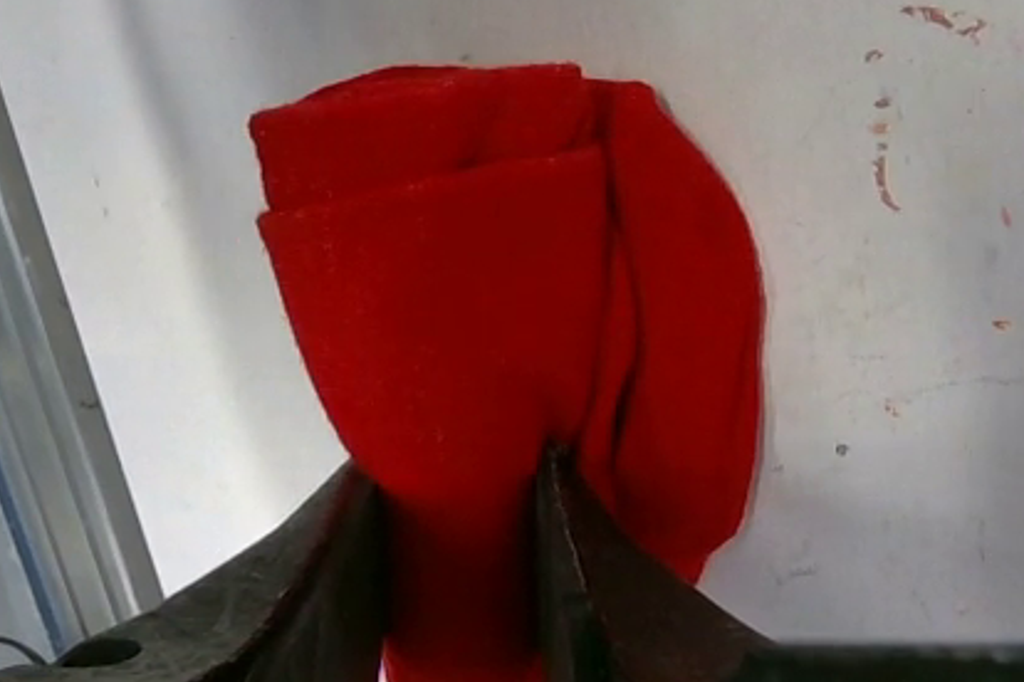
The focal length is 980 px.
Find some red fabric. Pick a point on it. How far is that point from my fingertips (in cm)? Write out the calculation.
Where the fingertips would meet: at (462, 471), depth ~ 14.9 cm
Red fabric: at (513, 255), depth ~ 11.9 cm
Forward = object depth - fingertip depth = 11.9 - 14.9 = -3.0 cm
Right of the fingertips ~ 0.7 cm
Down from the fingertips ~ -3.0 cm
Straight-line distance = sqrt(forward**2 + right**2 + down**2) = sqrt((-3.0)**2 + 0.7**2 + (-3.0)**2) = 4.3 cm
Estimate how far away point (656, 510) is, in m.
0.135
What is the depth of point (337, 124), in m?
0.115
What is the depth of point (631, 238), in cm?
12.6
